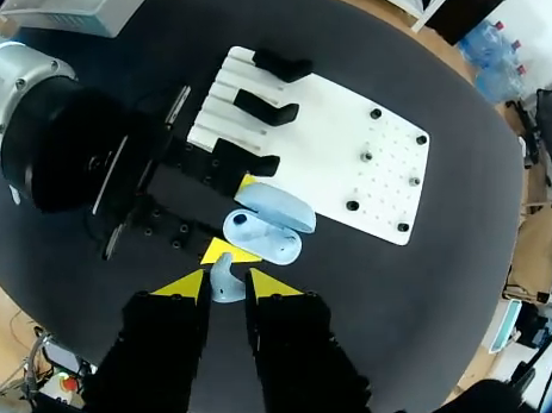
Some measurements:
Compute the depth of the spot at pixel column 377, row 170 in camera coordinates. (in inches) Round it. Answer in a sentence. The z-distance from the camera to the spot at pixel column 377, row 170 is 11 in.
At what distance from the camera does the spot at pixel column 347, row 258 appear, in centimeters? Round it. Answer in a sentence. The camera is separated from the spot at pixel column 347, row 258 by 29 cm.
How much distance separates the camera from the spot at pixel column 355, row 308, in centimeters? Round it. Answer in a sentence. The distance from the camera to the spot at pixel column 355, row 308 is 29 cm.
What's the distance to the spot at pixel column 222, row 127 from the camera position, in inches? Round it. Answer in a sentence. The range from the camera to the spot at pixel column 222, row 127 is 10 in.
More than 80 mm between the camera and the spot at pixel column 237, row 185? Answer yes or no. Yes
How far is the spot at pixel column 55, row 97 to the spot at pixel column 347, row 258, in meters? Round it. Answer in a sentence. A string stretched from the spot at pixel column 55, row 97 to the spot at pixel column 347, row 258 would measure 0.30 m.
